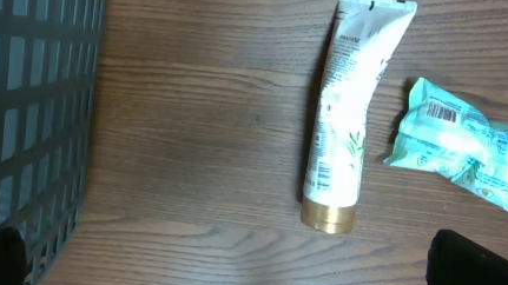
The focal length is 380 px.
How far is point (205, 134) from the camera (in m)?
0.378
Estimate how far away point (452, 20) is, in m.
0.350
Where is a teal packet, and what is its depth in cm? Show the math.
Position in the image: (459, 145)
Opposite edges: (453, 182), (480, 112)
Apparent span = √((480 − 453)² + (182 − 112)²) = 75 px
Physical span ≈ 6.6 cm
Distance = focal length × physical span ÷ apparent span = 380 × 6.6 ÷ 75 = 33.4 cm
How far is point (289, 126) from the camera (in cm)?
37.2
